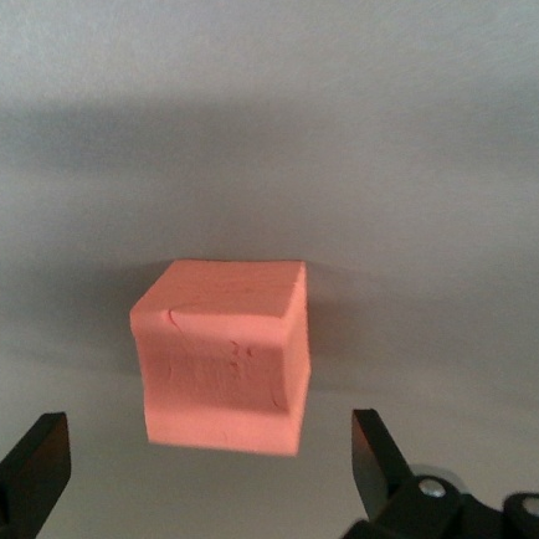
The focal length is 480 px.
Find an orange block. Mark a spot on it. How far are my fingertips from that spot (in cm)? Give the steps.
Where the fingertips would meet: pixel (211, 417), depth ~ 16.4 cm
Orange block: pixel (224, 357), depth ~ 16.9 cm
Ahead = object depth - fingertip depth = 16.9 - 16.4 = 0.5 cm
Right of the fingertips ~ 0.4 cm
Down from the fingertips ~ -2.0 cm
Distance = sqrt(ahead**2 + right**2 + down**2) = sqrt(0.5**2 + 0.4**2 + (-2.0)**2) = 2.1 cm
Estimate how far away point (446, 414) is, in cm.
23.1
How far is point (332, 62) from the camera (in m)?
0.191
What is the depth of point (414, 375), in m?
0.228
